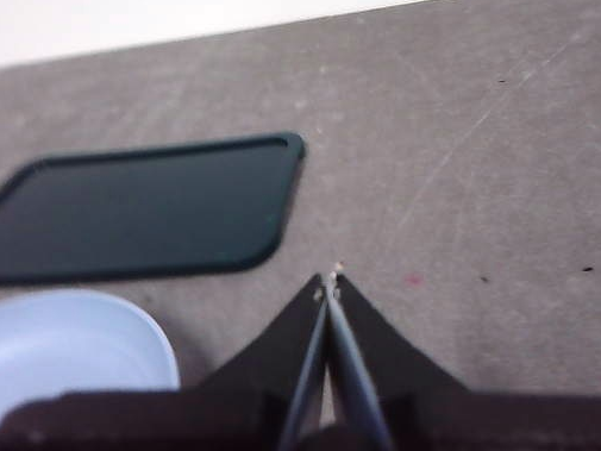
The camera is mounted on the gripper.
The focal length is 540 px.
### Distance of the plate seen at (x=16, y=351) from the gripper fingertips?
The gap is 25.8 centimeters.

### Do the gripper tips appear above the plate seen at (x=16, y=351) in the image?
Yes.

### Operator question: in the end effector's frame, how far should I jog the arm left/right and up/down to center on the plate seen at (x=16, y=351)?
You'd move 17.8 centimeters left and 12.8 centimeters down.

